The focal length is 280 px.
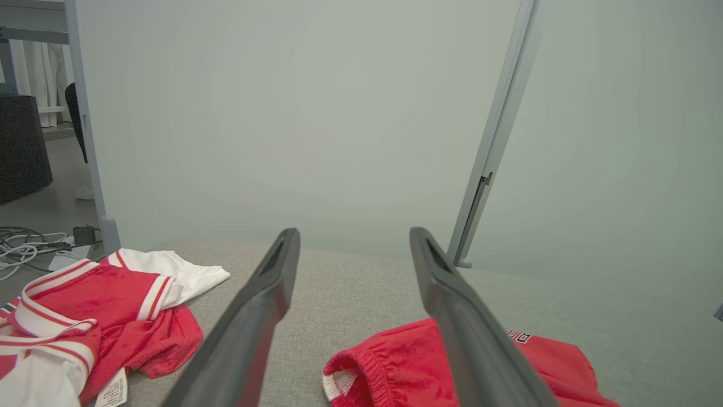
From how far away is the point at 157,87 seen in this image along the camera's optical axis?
2.063ft

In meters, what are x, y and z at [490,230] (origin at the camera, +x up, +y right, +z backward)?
(-0.047, 0.371, -0.790)

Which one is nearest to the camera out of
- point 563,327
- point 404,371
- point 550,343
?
point 404,371

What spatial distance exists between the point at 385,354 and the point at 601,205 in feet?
2.800

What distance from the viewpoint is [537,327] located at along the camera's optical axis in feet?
1.189

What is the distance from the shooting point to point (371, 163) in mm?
709

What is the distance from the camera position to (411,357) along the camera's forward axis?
24.7cm

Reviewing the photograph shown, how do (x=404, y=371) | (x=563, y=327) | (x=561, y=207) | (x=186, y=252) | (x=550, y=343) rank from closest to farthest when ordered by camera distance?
1. (x=404, y=371)
2. (x=550, y=343)
3. (x=563, y=327)
4. (x=186, y=252)
5. (x=561, y=207)

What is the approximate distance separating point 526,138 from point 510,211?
0.197m

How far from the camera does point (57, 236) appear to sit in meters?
1.009

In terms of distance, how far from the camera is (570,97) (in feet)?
2.162

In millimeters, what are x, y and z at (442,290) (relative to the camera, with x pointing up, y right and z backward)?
(-21, 22, -75)

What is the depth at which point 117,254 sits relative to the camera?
32.2 centimetres

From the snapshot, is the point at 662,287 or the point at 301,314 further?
the point at 662,287

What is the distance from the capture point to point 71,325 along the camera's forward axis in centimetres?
24.1

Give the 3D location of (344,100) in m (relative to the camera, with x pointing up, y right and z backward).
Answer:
(0.270, -0.038, -0.654)

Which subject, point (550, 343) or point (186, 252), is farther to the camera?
point (186, 252)

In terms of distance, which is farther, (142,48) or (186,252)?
(142,48)

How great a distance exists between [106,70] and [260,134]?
1.229ft

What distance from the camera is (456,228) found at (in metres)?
0.781

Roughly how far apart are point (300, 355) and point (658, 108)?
0.995 meters

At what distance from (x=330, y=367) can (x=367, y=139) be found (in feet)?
1.821

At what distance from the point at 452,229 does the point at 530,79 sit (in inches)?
16.36
